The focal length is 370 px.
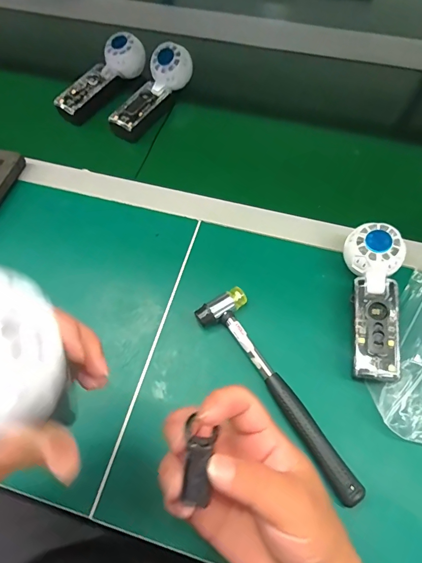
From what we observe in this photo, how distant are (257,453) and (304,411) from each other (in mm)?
123

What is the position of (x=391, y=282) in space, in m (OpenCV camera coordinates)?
(0.193, 0.001, 0.400)

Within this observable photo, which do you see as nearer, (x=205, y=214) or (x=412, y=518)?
(x=412, y=518)

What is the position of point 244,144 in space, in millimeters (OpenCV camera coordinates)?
(61, -249, 681)

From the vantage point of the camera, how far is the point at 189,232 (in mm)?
487

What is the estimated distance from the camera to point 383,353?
0.375m

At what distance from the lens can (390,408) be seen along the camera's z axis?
0.366m

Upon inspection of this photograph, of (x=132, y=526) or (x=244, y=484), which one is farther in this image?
(x=132, y=526)

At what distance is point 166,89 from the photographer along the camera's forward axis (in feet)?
1.910

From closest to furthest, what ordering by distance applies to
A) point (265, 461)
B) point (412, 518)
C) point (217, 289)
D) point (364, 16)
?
1. point (265, 461)
2. point (412, 518)
3. point (217, 289)
4. point (364, 16)

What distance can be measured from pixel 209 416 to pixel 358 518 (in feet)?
0.762

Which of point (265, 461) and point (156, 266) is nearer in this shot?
point (265, 461)

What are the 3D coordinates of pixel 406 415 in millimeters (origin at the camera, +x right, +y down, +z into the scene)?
(191, 131, 365)

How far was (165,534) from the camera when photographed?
34.3 cm

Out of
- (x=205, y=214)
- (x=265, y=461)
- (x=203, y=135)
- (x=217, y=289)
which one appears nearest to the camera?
(x=265, y=461)

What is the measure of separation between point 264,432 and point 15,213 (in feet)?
1.443

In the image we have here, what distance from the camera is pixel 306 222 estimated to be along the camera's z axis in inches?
18.79

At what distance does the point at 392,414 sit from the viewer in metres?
0.363

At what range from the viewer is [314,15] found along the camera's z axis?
97.9 centimetres

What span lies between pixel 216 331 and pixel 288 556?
228mm

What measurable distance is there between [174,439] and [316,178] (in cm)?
54.5

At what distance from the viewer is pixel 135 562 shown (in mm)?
375

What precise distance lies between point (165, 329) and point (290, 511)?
0.243m
